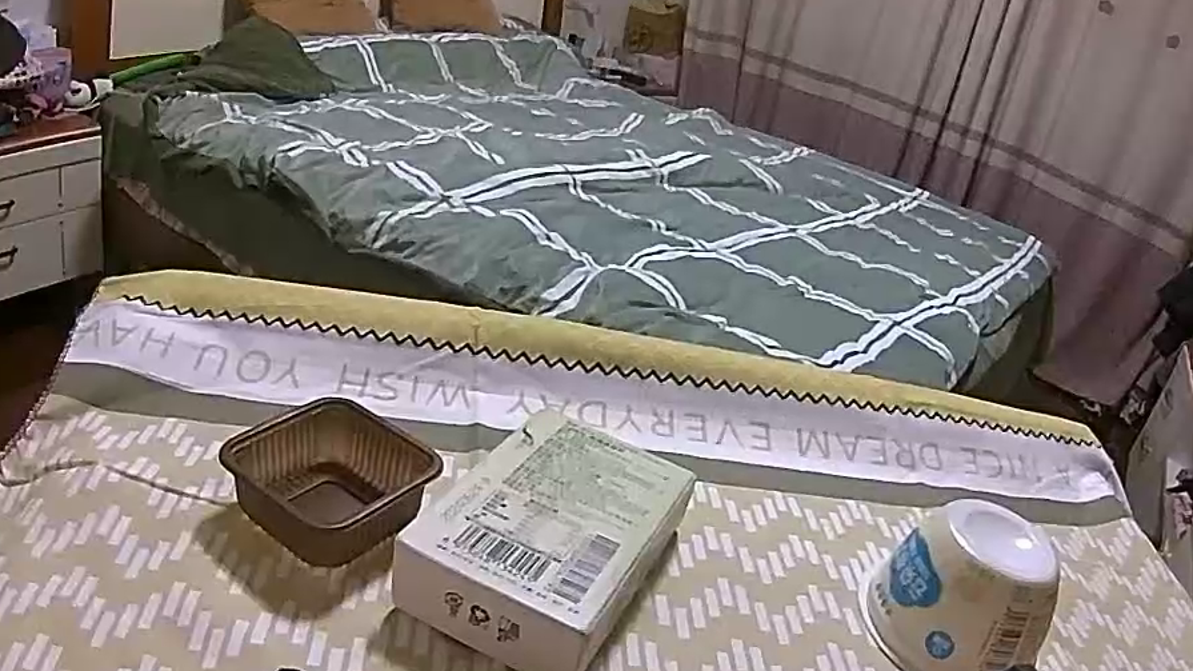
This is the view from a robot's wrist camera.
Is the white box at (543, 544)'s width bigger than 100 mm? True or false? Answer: False.
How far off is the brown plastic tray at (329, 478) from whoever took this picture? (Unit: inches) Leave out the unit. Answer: 12.8
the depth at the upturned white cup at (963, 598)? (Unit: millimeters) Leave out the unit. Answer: 309
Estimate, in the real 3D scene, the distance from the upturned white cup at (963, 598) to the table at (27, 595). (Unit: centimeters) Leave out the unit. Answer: 35.8
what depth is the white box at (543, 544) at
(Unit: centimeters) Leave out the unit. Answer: 28.3
